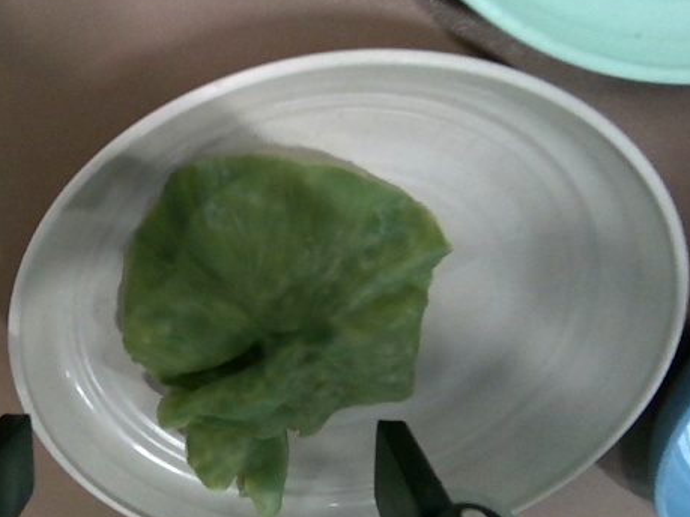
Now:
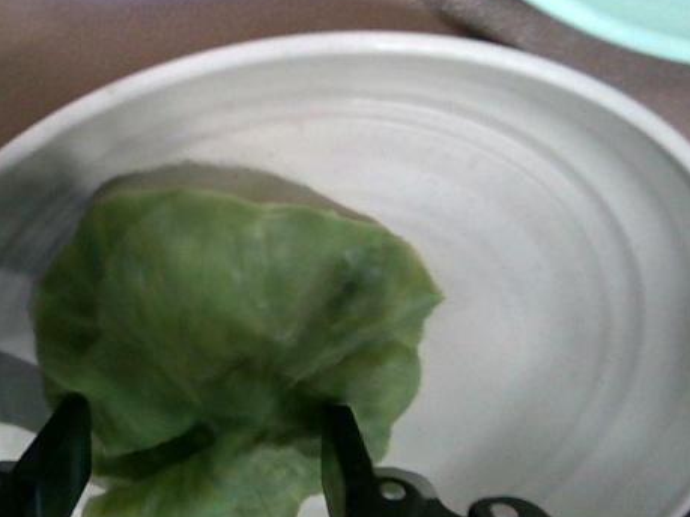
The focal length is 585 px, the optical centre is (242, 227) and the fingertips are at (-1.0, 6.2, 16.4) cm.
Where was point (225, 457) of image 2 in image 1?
[276, 365]
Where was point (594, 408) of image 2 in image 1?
[562, 345]
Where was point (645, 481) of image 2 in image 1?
[600, 404]
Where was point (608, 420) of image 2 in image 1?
[573, 355]
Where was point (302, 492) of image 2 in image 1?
[337, 405]
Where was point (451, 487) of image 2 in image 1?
[448, 409]
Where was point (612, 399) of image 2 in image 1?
[576, 338]
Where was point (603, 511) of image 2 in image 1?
[567, 431]
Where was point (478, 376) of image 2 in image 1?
[472, 315]
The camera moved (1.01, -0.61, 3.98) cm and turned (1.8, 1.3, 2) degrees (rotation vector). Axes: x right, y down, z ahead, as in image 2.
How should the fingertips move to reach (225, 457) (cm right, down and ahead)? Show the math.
Same point in image 1: (276, 365)
Lens distortion: small
With the camera's turn undone = (276, 365) rotated by (-1.8, -1.3, -2) degrees = (268, 383)
Disparity in y = 383 - 457 = -74 px
Pixels from centre = 383 - 227 = 156 px
Depth = (focal length × move down - pixels from centre × move ahead) / disparity = (585 × (-0.61) - 156 × 3.98) / (-74) = (-356.85 - 620.88) / (-74) = -977.73 / (-74) = 13.2 cm
Right of the camera = (x - centre x) × depth / focal length = (225 - 242) × 13.2 / 585 = -0.4 cm
Down from the camera = (y - centre y) × depth / focal length = (457 - 227) × 13.2 / 585 = 5.2 cm
From the fingertips = (right, down, depth) - fingertips = (-0.4, 5.2, 13.2) - (-1.0, 6.2, 16.4) = (0.6, -1.0, -3.2) cm
Between the fingers? maybe
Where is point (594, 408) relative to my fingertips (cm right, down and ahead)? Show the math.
Same point in image 1: (562, 345)
Lens distortion: small
With the camera's turn undone = (562, 345) rotated by (-1.8, -1.3, -2) degrees = (551, 352)
Disparity in y = 352 - 408 = -56 px
Pixels from centre = 352 - 227 = 125 px
Depth = (focal length × move down - pixels from centre × move ahead) / disparity = (585 × (-0.61) - 125 × 3.98) / (-56) = (-356.85 - 497.5) / (-56) = -854.35 / (-56) = 15.3 cm
Right of the camera = (x - centre x) × depth / focal length = (594 - 242) × 15.3 / 585 = 9.2 cm
Down from the camera = (y - centre y) × depth / focal length = (408 - 227) × 15.3 / 585 = 4.7 cm
From the fingertips = (right, down, depth) - fingertips = (9.2, 4.7, 15.3) - (-1.0, 6.2, 16.4) = (10.2, -1.5, -1.1) cm
Between the fingers? no
